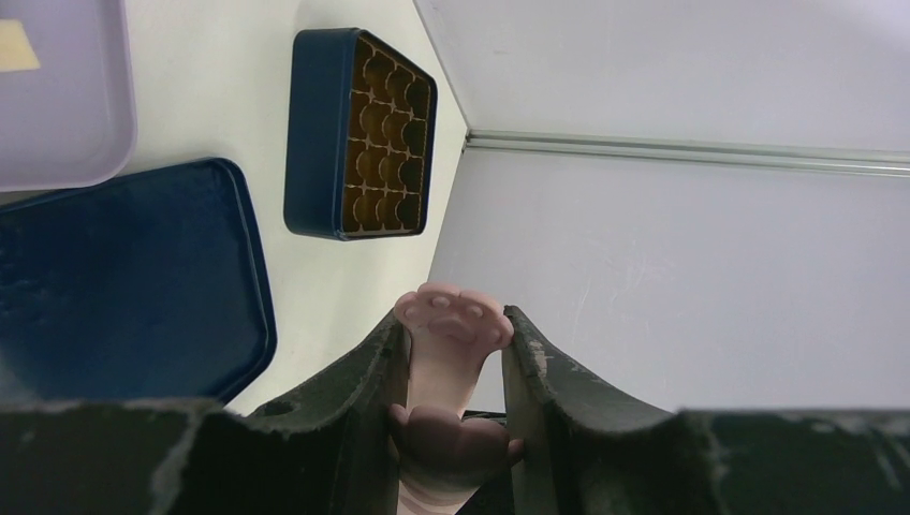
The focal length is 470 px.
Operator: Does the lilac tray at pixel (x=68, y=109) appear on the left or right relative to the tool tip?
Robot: left
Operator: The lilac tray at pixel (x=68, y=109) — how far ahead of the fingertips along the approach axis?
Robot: 13.6 centimetres
